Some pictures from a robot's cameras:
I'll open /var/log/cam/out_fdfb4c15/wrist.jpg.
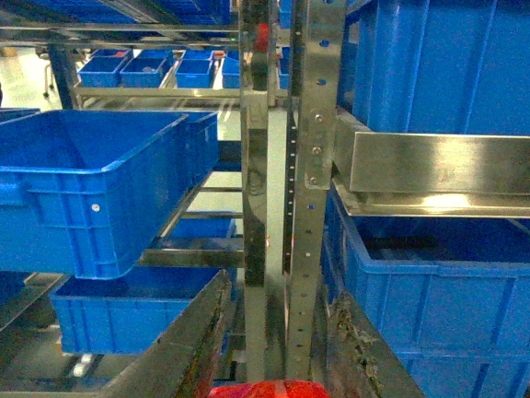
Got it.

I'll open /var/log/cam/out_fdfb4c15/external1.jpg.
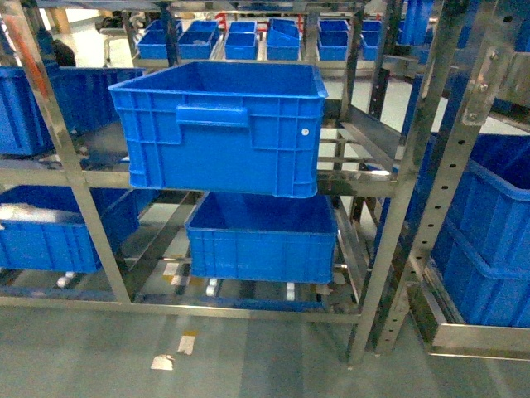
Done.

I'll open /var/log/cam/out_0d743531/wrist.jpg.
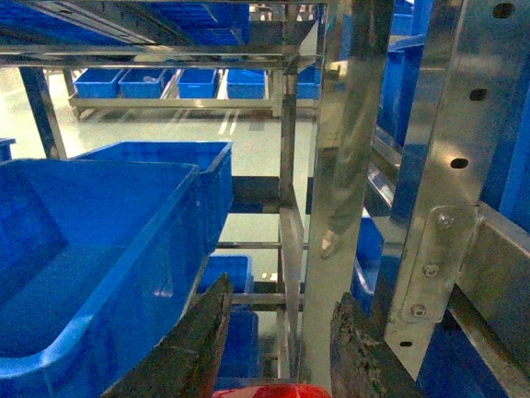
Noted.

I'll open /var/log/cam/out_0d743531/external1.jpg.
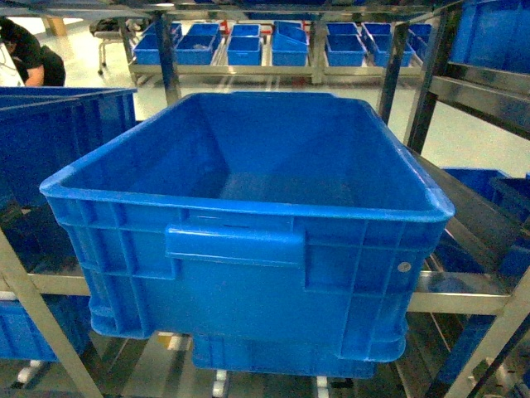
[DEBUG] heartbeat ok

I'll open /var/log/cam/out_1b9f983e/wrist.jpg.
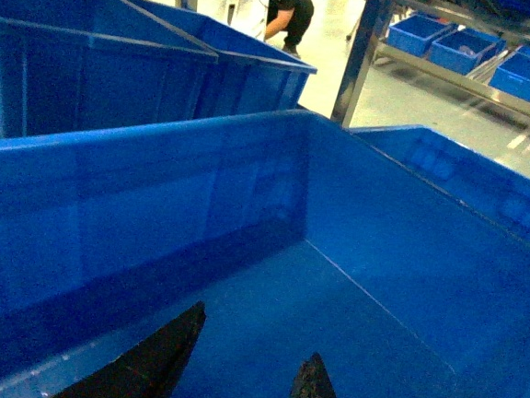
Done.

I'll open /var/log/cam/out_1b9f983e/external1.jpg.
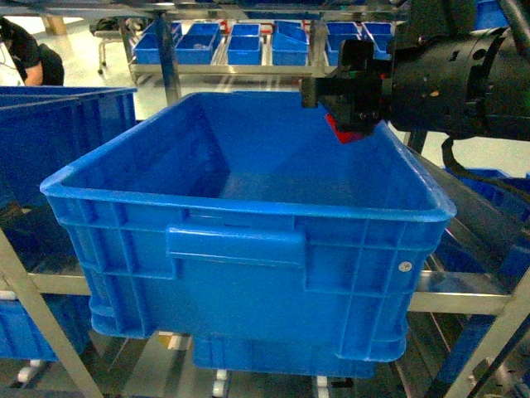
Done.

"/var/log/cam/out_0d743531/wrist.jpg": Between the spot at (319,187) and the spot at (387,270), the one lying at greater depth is the spot at (387,270).
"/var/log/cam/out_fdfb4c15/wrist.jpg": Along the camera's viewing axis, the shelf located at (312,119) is 53.6 cm out.
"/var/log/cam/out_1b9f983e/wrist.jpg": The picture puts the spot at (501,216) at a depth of 70.7 cm.
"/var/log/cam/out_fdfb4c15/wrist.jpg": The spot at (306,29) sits 48.3 cm from the camera.
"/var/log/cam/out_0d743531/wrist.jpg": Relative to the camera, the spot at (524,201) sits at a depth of 27.5 cm.
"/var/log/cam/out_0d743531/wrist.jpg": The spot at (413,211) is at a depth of 28.6 cm.
